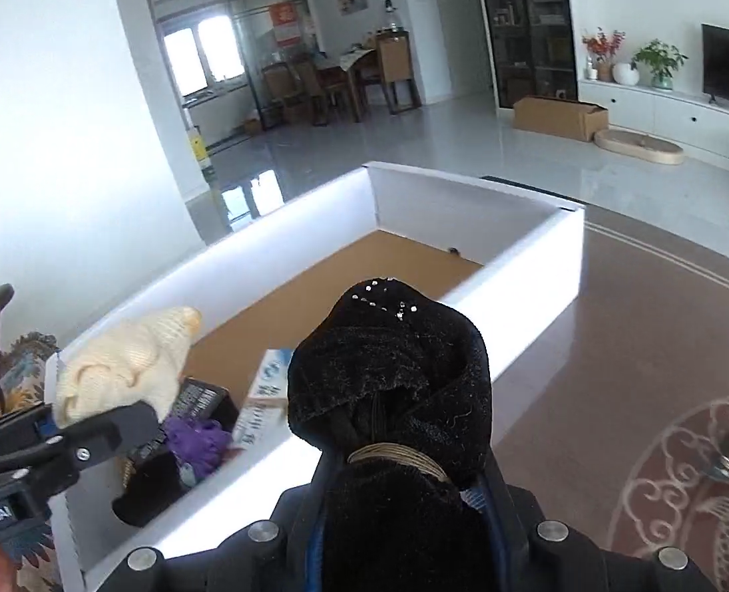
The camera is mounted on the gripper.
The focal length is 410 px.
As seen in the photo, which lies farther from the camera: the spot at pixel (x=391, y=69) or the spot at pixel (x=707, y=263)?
spot at pixel (x=391, y=69)
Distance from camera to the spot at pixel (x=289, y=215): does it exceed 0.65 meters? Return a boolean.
false
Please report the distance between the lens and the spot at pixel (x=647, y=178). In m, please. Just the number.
1.77
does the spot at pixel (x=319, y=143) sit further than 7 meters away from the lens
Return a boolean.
false
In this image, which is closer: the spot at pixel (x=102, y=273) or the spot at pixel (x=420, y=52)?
spot at pixel (x=102, y=273)
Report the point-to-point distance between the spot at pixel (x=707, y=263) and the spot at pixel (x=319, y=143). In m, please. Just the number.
3.51
